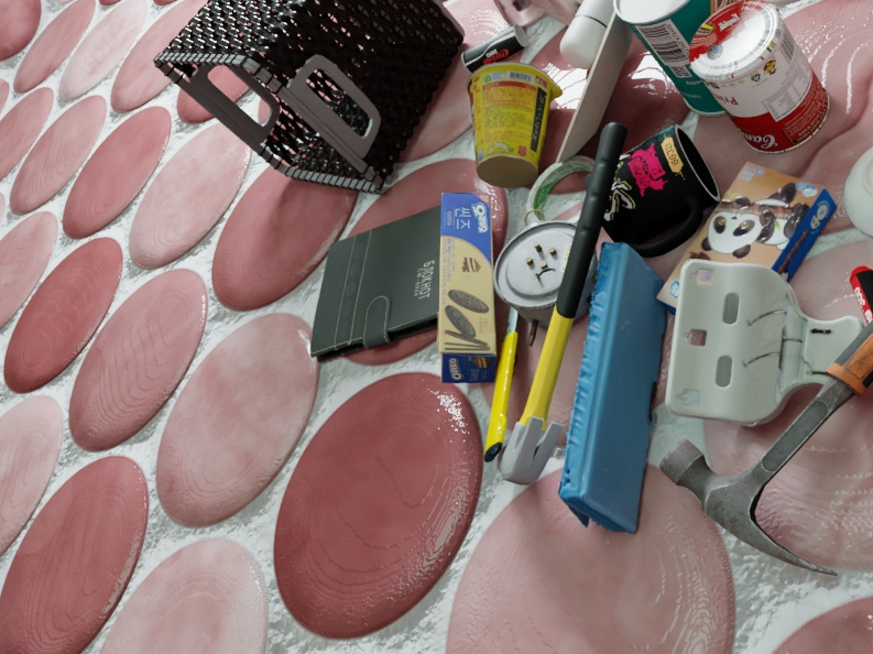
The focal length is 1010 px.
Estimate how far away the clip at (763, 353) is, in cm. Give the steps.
Endpoints: (673, 330), (862, 330)
True span ~ 14.8 cm
Span in pixels = 862 - 673 = 189 px
Distance from the camera = focal length * true span / span in pixels = 1010 * 14.8 / 189 = 79.1 cm
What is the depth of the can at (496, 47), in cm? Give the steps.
Endpoints: (464, 64), (524, 32)
True span ~ 8.5 cm
Span in pixels = sqrt((524 - 464)**2 + (64 - 32)**2) = 68 px
Distance from the camera = focal length * true span / span in pixels = 1010 * 8.5 / 68 = 126.2 cm
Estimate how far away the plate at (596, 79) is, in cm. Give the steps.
Endpoints: (618, 17), (561, 161)
True span ~ 15.8 cm
Span in pixels = sqrt((618 - 561)**2 + (161 - 17)**2) = 155 px
Distance from the camera = focal length * true span / span in pixels = 1010 * 15.8 / 155 = 103.0 cm
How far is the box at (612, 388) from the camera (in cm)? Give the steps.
Endpoints: (627, 244), (586, 524)
True span ~ 23.8 cm
Span in pixels = sqrt((627 - 586)**2 + (524 - 244)**2) = 283 px
Distance from the camera = focal length * true span / span in pixels = 1010 * 23.8 / 283 = 84.9 cm
